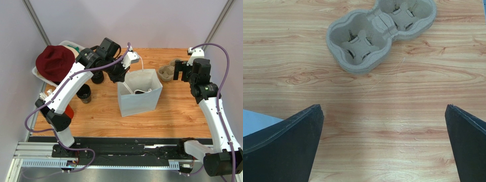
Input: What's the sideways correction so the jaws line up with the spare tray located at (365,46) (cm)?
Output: Looks like 3.9 cm to the left.
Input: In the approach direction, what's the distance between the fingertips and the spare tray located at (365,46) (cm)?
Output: It's 24.4 cm.
